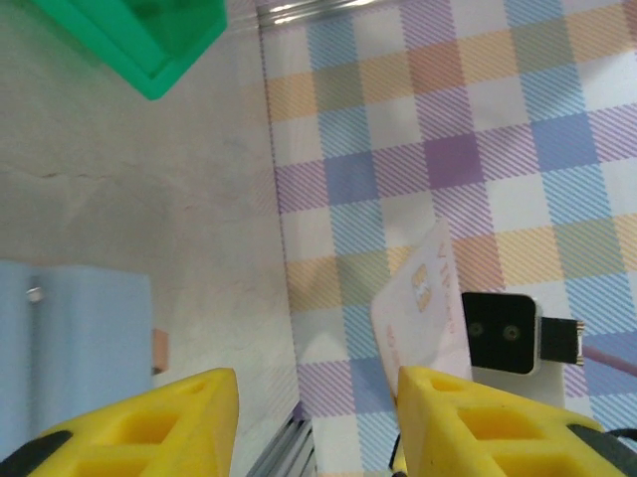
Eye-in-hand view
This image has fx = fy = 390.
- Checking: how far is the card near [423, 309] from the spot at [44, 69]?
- Roughly 21.5 cm.
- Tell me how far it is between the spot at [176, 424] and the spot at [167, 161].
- It's about 27.1 cm.
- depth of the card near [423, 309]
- Estimated at 10.5 cm.
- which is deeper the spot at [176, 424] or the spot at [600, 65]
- The spot at [600, 65], by depth.
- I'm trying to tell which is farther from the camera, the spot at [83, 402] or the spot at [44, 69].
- The spot at [44, 69] is farther.
